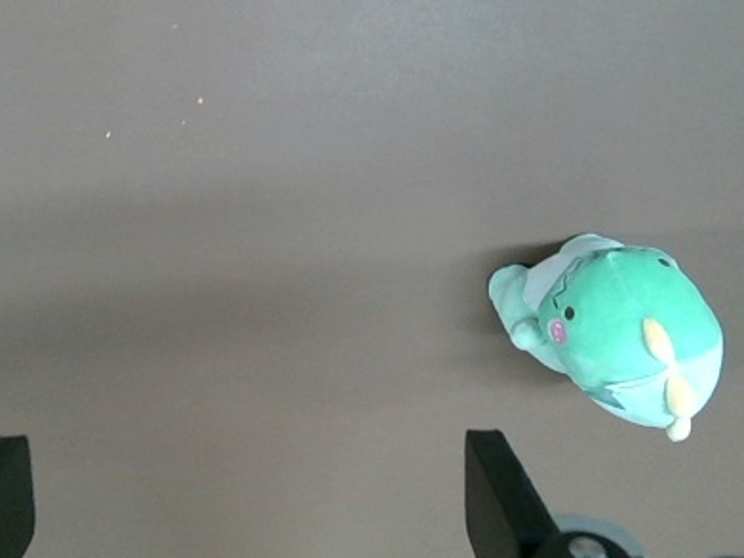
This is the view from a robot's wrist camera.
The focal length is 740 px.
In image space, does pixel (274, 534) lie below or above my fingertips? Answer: Below.
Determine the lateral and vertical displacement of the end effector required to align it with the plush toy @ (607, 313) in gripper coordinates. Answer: Right: 20.1cm; down: 5.4cm.
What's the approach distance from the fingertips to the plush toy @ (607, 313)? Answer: Approximately 27.4cm.
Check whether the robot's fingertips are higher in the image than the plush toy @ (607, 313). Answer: No.
